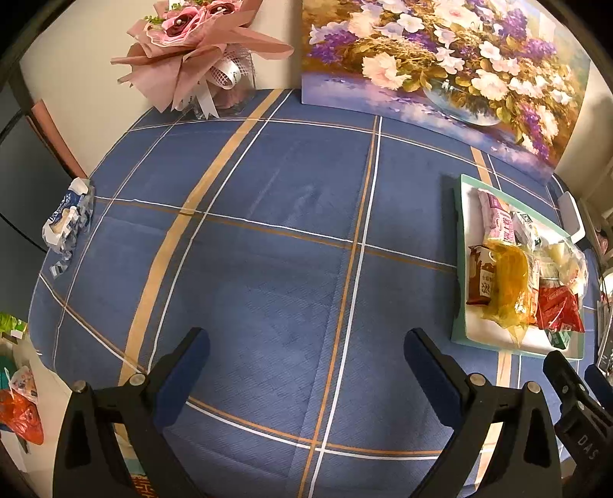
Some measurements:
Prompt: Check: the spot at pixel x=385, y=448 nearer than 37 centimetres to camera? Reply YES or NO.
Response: YES

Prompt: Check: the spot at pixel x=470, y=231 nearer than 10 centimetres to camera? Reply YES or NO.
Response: NO

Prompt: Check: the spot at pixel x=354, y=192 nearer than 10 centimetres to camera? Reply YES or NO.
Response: NO

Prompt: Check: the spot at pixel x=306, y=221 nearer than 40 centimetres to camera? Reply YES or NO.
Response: YES

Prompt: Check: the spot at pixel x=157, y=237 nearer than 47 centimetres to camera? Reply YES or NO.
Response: YES

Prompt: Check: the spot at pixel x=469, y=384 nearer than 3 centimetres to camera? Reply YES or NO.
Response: NO

